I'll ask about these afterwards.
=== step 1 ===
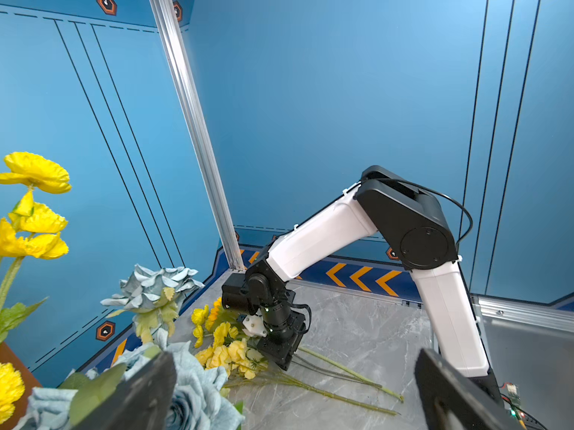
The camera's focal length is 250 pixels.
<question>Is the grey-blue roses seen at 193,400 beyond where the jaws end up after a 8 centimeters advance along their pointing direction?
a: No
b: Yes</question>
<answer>a</answer>
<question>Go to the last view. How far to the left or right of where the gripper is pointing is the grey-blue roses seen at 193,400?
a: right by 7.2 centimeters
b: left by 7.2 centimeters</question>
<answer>b</answer>
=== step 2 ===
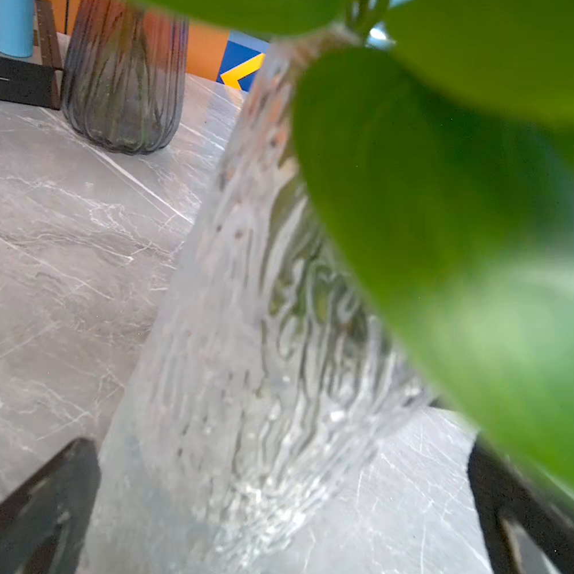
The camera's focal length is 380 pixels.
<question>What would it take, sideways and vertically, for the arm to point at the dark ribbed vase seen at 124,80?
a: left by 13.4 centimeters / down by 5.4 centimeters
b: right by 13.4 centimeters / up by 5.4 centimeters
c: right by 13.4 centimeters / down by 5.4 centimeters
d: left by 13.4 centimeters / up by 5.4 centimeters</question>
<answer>d</answer>
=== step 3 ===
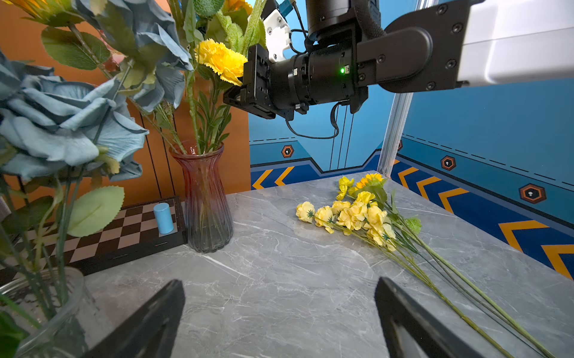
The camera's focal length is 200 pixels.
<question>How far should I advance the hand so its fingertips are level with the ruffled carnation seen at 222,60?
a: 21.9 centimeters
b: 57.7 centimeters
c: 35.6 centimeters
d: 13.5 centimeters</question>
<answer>a</answer>
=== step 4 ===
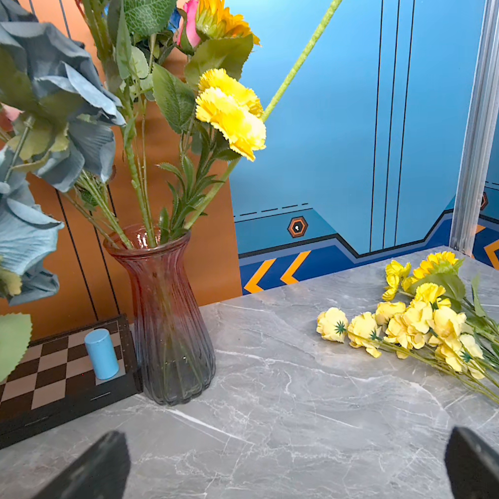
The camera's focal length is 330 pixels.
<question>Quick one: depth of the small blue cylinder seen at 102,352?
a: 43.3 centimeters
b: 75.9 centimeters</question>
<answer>a</answer>
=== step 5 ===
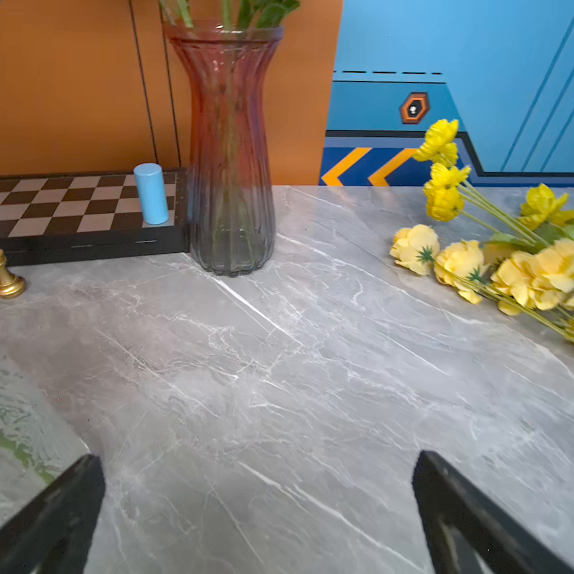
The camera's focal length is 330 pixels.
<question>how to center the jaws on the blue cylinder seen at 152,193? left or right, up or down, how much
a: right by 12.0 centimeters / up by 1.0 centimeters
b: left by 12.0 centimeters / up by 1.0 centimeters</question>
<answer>b</answer>
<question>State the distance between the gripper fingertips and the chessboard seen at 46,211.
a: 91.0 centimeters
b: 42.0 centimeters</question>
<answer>b</answer>
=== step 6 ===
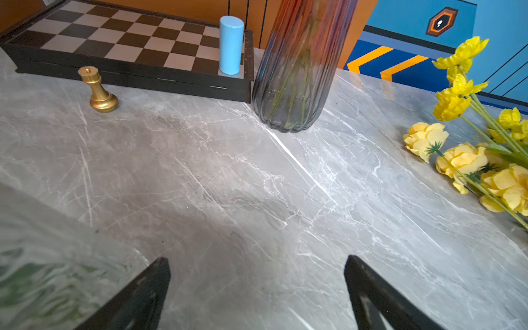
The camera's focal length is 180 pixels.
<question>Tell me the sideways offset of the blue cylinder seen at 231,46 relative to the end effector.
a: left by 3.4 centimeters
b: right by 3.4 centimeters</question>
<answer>a</answer>
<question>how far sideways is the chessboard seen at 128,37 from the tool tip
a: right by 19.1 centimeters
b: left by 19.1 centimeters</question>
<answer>b</answer>
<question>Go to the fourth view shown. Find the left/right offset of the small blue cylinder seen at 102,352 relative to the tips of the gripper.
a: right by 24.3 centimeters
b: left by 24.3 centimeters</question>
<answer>b</answer>
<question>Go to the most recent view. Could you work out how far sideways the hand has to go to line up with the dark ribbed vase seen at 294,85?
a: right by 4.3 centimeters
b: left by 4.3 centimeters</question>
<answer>a</answer>
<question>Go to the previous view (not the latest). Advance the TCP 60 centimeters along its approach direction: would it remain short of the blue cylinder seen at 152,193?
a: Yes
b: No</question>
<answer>b</answer>
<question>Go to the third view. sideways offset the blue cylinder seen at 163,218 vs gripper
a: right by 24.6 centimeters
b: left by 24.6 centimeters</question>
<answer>b</answer>
